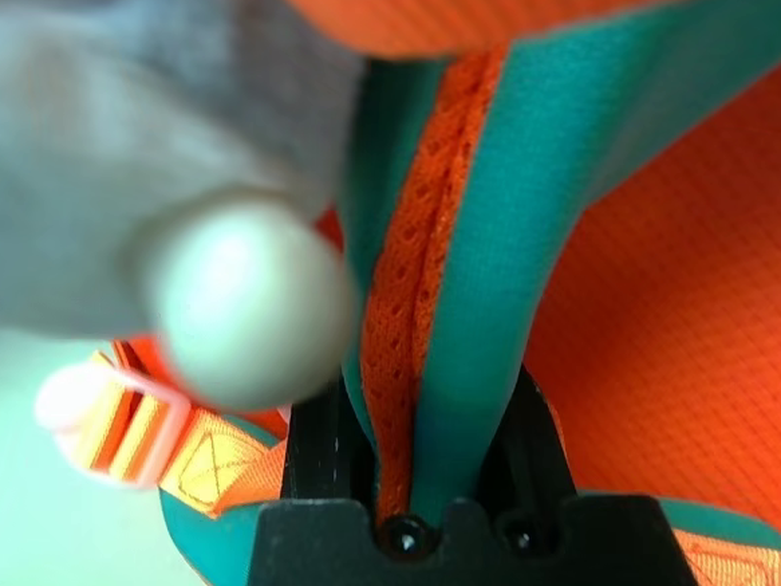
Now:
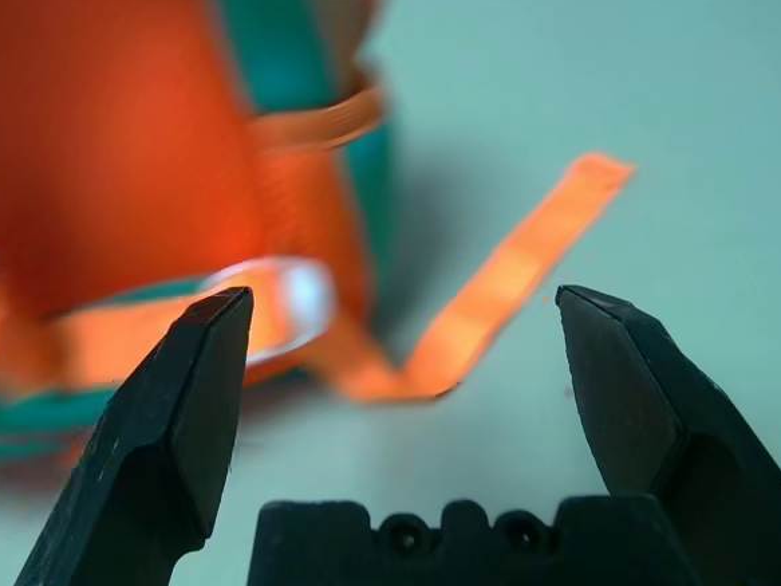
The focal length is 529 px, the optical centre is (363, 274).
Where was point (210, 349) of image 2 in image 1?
on the gripper
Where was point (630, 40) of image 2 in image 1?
out of view
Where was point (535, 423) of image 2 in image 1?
out of view
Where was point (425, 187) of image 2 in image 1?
out of view
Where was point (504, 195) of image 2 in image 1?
out of view
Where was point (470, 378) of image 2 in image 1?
out of view
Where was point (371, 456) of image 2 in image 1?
out of view
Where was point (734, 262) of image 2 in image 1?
out of view
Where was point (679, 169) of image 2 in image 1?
out of view
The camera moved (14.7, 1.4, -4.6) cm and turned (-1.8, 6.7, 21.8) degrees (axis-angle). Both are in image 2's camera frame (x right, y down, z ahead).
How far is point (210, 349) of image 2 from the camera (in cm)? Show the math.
Same point in image 1: it moves with the camera, so can't triangulate
Depth by eye ≈ 9.8 cm
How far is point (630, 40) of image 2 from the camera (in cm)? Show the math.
Same point in image 1: out of view, so can't triangulate
Depth by eye ≈ 36.3 cm
